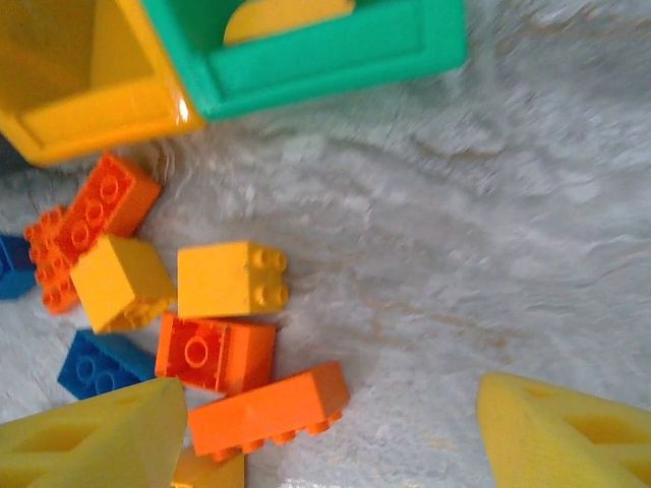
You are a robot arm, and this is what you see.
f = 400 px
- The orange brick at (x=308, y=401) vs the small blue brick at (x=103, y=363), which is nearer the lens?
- The orange brick
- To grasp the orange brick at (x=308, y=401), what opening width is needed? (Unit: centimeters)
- Roughly 2.4 cm
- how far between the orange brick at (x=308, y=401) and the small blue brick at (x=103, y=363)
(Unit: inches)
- Roughly 4.8 in
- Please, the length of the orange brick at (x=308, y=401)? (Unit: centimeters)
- Roughly 6.9 cm
